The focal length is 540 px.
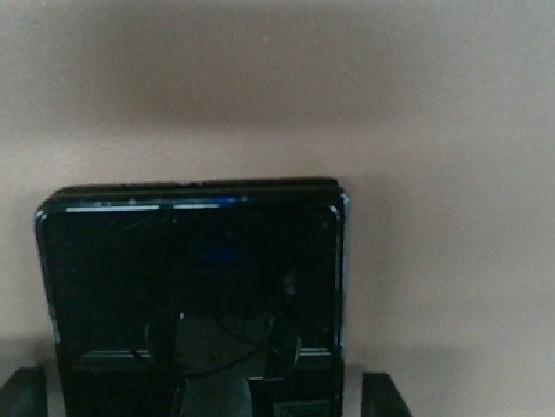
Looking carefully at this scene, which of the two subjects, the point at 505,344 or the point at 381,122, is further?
the point at 505,344

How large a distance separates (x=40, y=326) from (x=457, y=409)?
119mm

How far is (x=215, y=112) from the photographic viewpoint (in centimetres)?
12.1

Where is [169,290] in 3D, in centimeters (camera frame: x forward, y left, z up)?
(12.7, 2.6, -1.9)

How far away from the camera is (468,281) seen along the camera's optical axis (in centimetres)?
14.4

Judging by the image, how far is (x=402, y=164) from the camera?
0.130 m

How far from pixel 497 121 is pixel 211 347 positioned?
3.43 inches

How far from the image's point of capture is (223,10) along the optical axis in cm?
11.3

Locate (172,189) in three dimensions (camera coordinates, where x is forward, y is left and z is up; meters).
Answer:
(0.124, 0.025, 0.005)

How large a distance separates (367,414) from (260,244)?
55mm

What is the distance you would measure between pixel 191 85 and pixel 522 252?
0.307 feet

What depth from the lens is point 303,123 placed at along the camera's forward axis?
0.124 metres

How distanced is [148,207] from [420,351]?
0.085 m

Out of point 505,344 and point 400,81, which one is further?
point 505,344

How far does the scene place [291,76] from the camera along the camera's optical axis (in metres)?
0.120

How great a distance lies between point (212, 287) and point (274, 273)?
0.050 ft

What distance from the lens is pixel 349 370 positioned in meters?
0.152

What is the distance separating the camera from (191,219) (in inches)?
4.77

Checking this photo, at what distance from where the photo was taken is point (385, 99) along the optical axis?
124mm

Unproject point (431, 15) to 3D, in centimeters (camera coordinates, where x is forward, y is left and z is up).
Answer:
(11.7, -3.3, 4.2)

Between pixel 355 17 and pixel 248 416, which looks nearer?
pixel 355 17
